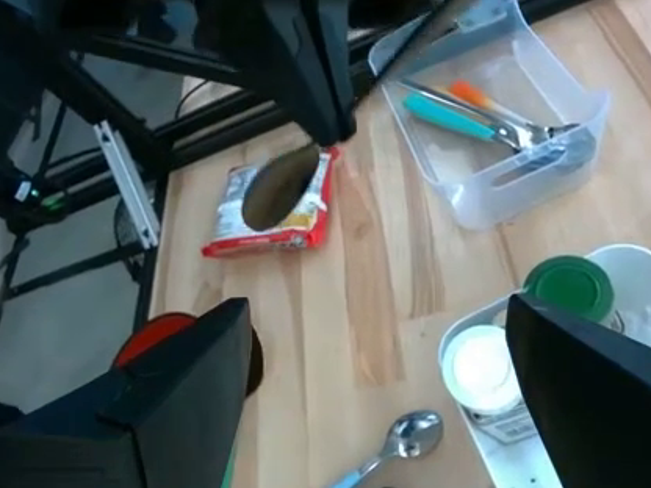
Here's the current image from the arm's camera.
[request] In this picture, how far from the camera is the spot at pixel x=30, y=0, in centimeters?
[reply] 18.5 centimeters
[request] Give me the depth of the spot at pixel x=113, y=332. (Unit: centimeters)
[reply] 182.9 centimeters
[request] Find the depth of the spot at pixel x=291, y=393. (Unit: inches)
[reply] 17.0 inches
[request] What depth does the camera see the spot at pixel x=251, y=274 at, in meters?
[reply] 0.516 meters
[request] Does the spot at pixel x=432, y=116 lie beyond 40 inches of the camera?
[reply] no
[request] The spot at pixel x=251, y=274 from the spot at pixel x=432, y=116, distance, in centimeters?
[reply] 23.6 centimeters
